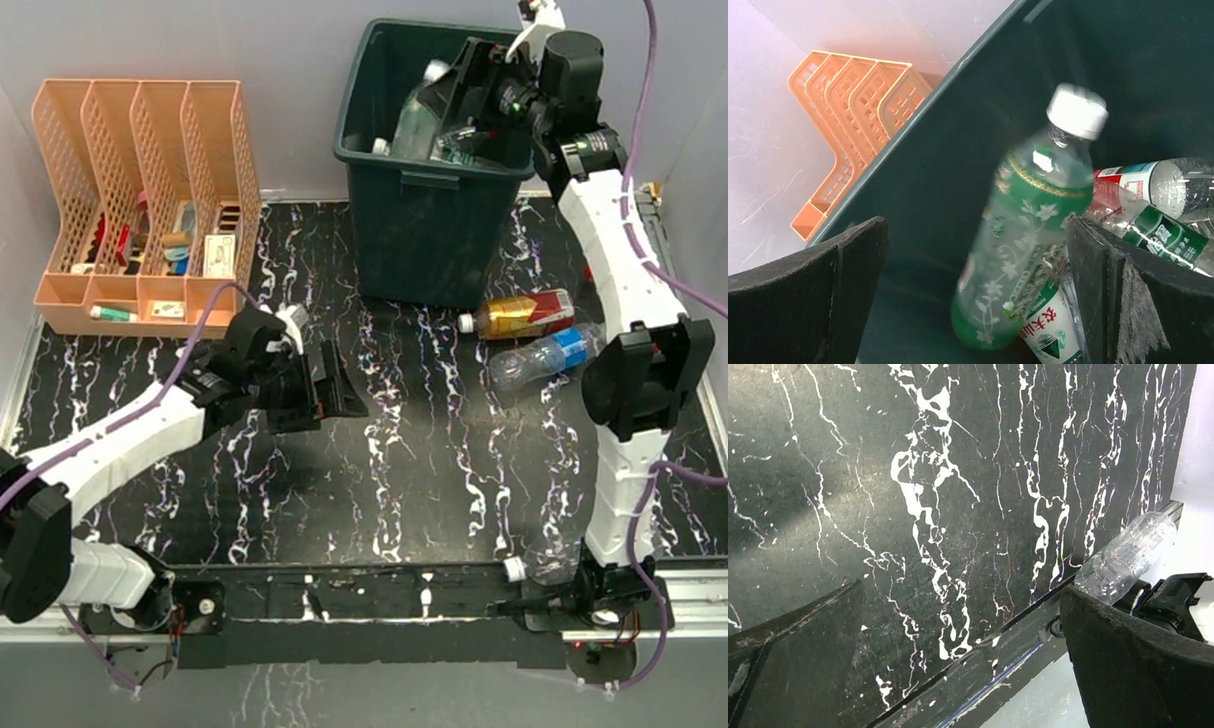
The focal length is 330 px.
What is the separation between the fingertips and the bin at x=1166, y=75?
Options: 22.8cm | 16.2cm | 8.2cm | 11.5cm
22.8cm
